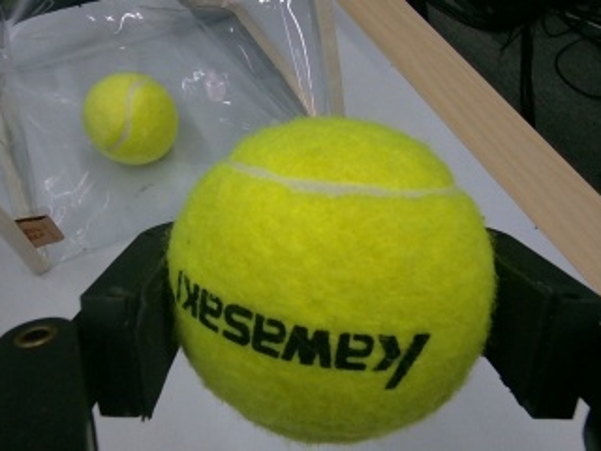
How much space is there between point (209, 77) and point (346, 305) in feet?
1.173

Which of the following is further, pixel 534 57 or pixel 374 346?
pixel 534 57

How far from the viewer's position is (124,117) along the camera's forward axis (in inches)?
10.64

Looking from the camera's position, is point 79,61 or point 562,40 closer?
point 79,61

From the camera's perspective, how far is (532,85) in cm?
135.7

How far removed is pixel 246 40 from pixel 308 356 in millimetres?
398

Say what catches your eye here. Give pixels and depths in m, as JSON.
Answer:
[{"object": "held tennis ball", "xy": [331, 277], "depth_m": 0.062}]

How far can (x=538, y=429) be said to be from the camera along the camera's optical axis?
0.263 meters

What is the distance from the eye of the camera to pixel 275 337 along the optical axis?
64 millimetres

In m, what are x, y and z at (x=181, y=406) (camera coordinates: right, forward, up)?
(-0.073, 0.247, -0.111)

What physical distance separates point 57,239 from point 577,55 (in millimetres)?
1735

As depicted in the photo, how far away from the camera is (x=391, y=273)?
63 mm

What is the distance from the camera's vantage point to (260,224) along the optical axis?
0.066 m

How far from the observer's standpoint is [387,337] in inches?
2.49

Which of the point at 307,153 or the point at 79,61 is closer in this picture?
the point at 307,153

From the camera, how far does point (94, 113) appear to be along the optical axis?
0.271 metres

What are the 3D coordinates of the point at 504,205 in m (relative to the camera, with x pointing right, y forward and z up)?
(0.166, 0.339, 0.016)

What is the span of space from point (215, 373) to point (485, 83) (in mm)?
453
